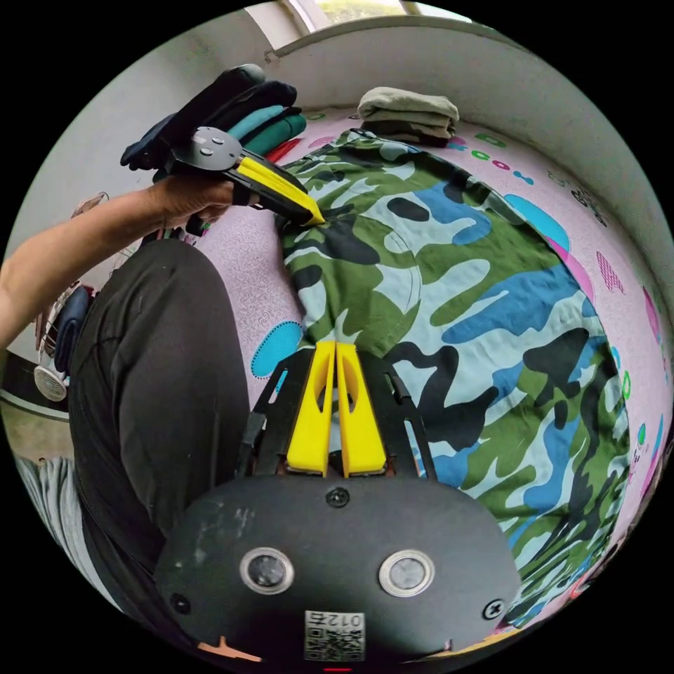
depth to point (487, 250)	0.18 m.
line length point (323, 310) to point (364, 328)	0.05 m.
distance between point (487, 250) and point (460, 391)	0.18 m.
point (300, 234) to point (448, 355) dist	0.22 m.
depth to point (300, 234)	0.23 m.
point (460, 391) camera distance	0.15 m.
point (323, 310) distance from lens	0.19 m.
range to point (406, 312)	0.18 m.
